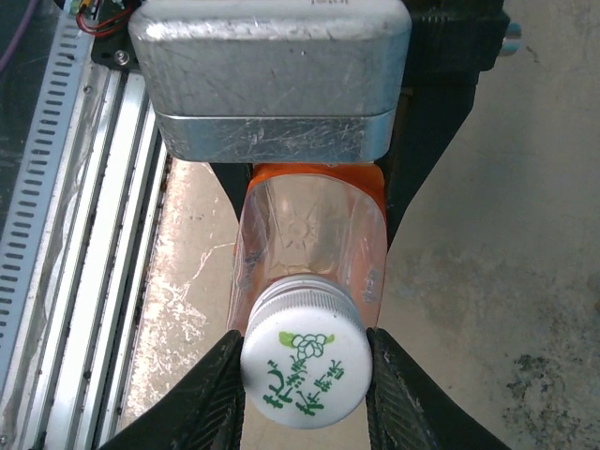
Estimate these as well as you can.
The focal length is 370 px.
For this image, determine the depth of the point at (50, 316).

Estimated at 36.0 cm.

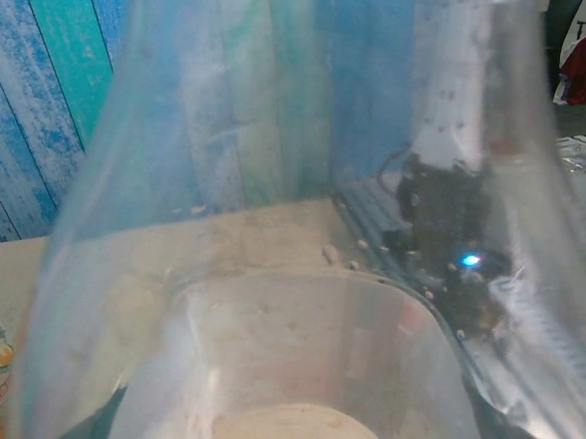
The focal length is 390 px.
For this image, determine the depth of the point at (1, 72).

Estimated at 55.9 cm.

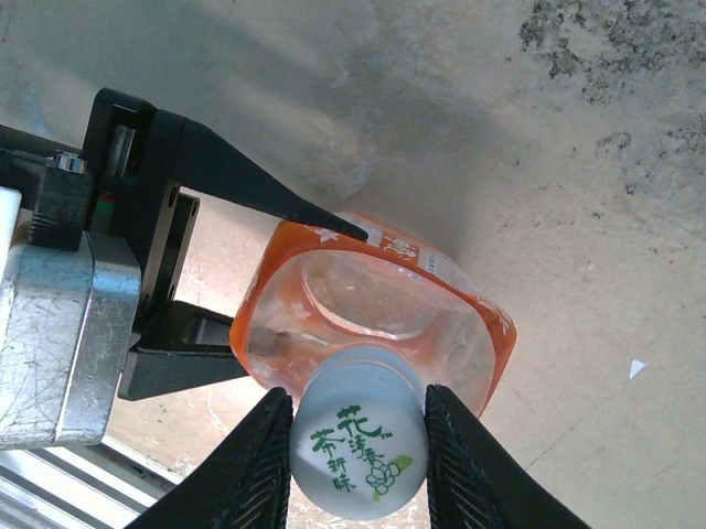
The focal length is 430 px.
For this image, determine the depth of the point at (458, 54).

Estimated at 27.2 cm.

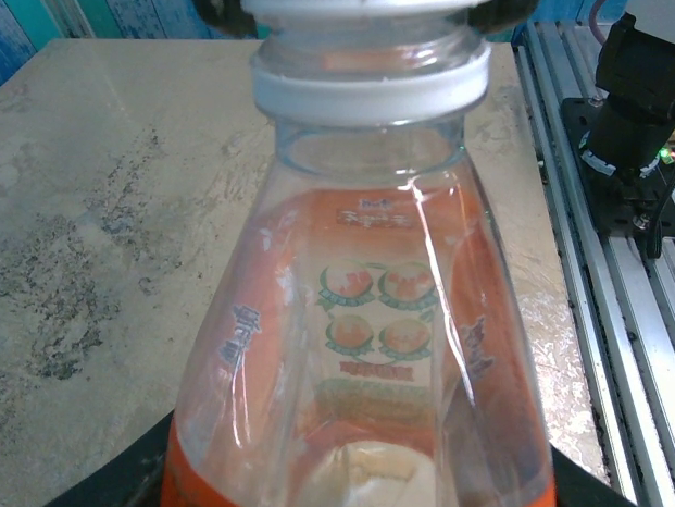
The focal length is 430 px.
For this image, determine the depth of the point at (604, 75).

Estimated at 35.0 cm.

